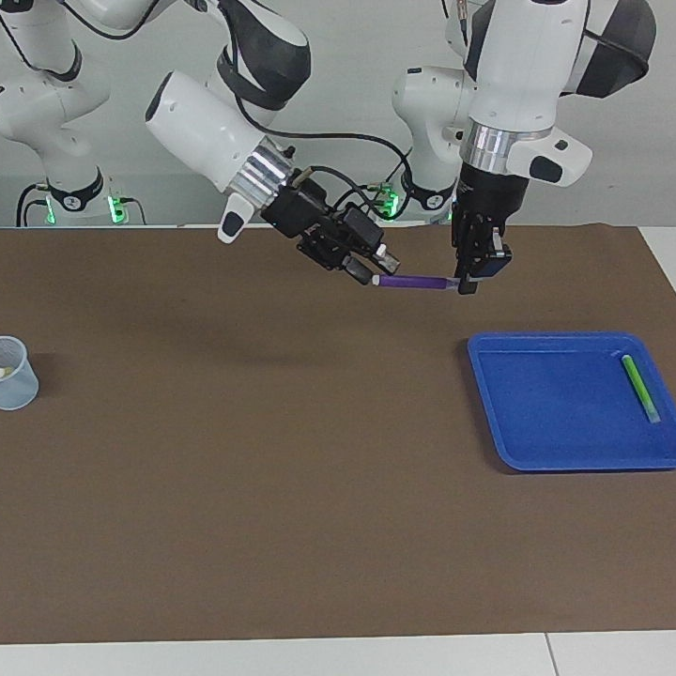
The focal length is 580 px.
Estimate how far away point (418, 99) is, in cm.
113.5
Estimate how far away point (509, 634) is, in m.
0.79
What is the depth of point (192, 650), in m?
0.77
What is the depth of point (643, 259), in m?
1.21
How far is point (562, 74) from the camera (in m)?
0.55
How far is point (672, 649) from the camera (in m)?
0.79
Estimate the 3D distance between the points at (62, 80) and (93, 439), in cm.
66.9
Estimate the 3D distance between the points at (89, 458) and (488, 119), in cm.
74.2
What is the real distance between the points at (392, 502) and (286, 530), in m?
0.17
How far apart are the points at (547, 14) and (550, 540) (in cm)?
71.1
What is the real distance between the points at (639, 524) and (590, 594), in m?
0.15
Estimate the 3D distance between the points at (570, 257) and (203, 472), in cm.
88.4
